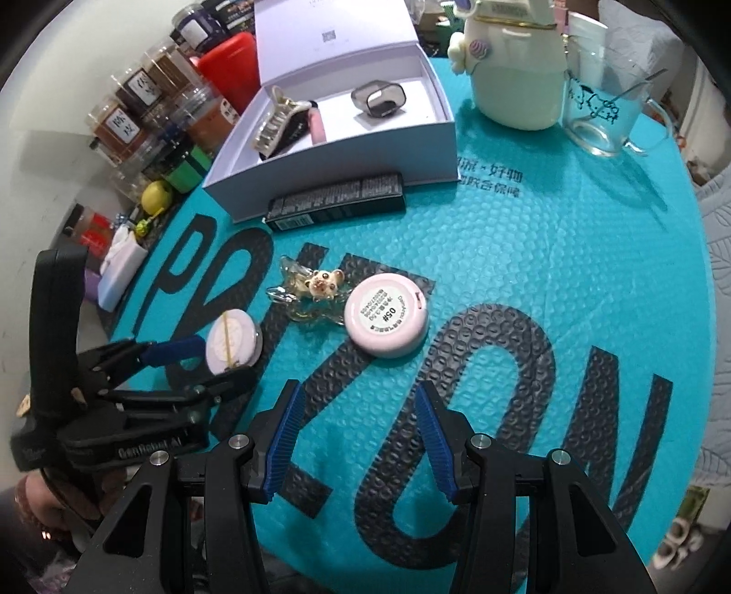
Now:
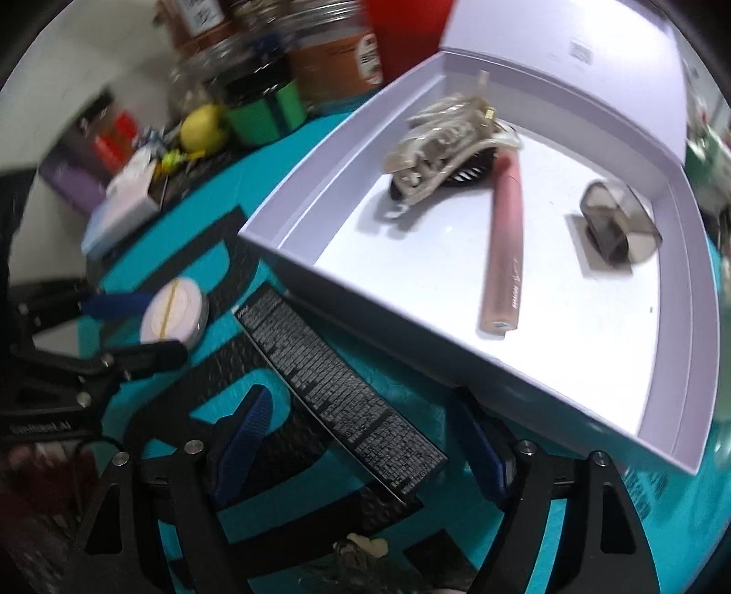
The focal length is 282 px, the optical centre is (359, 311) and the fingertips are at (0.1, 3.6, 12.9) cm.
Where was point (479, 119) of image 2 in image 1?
[280, 107]
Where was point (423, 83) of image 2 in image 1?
[261, 106]
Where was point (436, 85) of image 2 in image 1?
[268, 104]
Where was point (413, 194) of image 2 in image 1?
[267, 151]
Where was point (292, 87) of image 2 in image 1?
[196, 148]
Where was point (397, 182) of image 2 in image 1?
[260, 152]
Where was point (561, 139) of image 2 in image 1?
[339, 88]
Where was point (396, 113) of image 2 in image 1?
[251, 127]
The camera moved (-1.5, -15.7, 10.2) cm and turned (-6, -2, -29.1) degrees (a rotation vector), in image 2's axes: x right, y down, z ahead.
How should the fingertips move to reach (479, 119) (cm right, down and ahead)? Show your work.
In image 1: (280, 107)
Lens distortion: too large to triangulate
Estimated depth ≈ 11.0 cm
Right of the camera ≈ 6.1 cm
Down from the camera ≈ -9.9 cm
From the fingertips = (right, down, depth) - fingertips = (6.1, -9.9, 11.0) - (0.1, 3.6, 12.9) = (6.0, -13.5, -1.9) cm
Between the fingers? no
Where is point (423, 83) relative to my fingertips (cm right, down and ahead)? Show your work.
In image 1: (261, 106)
Lens distortion: too large to triangulate
Estimated depth ≈ 14.9 cm
Right of the camera ≈ 4.6 cm
Down from the camera ≈ -16.4 cm
From the fingertips = (right, down, depth) - fingertips = (4.6, -16.4, 14.9) - (0.1, 3.6, 12.9) = (4.5, -20.0, 2.0) cm
Between the fingers? no
